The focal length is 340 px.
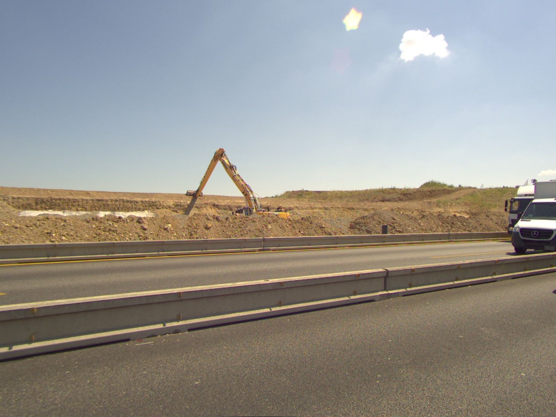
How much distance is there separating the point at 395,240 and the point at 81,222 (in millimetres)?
14920

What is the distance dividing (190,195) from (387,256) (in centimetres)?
3397

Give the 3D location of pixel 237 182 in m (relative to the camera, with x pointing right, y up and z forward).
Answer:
(-3.87, 2.43, 32.73)

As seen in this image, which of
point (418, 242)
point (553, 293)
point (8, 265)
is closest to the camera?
point (553, 293)

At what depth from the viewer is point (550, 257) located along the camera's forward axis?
22.6ft

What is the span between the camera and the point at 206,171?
128 feet

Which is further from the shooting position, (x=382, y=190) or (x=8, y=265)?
(x=382, y=190)

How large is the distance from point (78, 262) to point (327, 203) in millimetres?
45661

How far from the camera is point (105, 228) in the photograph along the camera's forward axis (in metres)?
15.5

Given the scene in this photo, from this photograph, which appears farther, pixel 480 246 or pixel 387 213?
pixel 387 213

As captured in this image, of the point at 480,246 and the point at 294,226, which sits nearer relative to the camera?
the point at 480,246

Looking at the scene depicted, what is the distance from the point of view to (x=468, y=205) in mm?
74726

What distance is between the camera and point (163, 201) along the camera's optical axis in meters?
39.0

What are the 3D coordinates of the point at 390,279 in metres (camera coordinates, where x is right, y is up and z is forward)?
(2.05, -1.26, 6.36)

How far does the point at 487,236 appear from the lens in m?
21.8

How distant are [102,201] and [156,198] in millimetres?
5676

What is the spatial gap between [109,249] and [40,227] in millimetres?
6308

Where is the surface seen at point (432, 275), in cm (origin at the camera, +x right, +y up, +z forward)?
(310, -129, 700)

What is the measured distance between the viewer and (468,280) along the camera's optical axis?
7.68m

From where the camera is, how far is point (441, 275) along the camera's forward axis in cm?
720

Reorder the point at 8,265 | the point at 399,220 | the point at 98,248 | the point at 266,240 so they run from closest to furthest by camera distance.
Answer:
the point at 8,265
the point at 98,248
the point at 266,240
the point at 399,220

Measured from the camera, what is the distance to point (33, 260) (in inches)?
352

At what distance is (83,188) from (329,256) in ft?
111
